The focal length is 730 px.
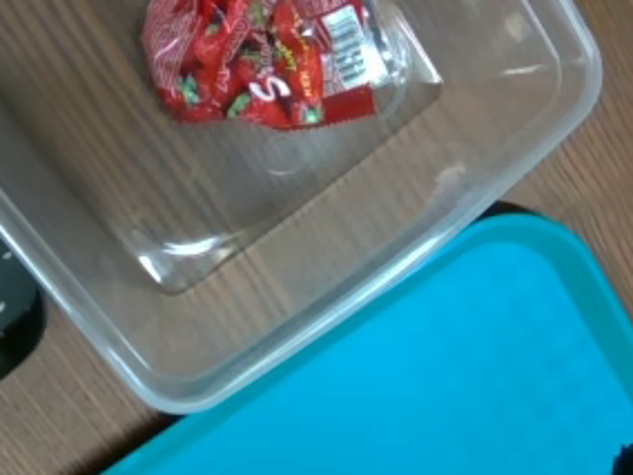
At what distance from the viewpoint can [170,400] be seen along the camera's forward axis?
0.224m

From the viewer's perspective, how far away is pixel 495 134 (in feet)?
0.843

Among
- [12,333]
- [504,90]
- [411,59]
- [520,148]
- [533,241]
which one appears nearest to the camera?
[520,148]

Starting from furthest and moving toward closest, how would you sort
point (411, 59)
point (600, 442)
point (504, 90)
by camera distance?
point (600, 442) > point (411, 59) > point (504, 90)

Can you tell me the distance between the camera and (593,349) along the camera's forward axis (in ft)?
1.210

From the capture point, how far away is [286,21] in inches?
11.20

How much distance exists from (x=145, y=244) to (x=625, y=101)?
0.237 metres

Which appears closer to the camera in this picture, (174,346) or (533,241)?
(174,346)

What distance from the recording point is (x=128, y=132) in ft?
0.994

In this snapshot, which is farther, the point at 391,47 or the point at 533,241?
the point at 533,241

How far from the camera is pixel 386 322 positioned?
0.341 meters

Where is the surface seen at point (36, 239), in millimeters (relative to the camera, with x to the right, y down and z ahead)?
(-84, 1, 212)

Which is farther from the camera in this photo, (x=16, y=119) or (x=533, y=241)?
(x=533, y=241)

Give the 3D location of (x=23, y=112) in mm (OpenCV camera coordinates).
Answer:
(-122, -52, 292)

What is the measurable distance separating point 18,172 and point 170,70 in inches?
2.83

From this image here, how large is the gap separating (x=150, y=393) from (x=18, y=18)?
0.167m

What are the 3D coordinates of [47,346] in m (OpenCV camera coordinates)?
(-0.117, 0.048, 0.310)

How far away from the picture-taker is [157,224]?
31.2cm

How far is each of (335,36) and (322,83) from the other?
2.1 cm

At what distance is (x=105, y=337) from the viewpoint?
22.1 centimetres

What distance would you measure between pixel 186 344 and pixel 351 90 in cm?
13.3

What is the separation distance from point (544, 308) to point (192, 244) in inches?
6.79

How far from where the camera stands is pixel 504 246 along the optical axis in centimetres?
34.7
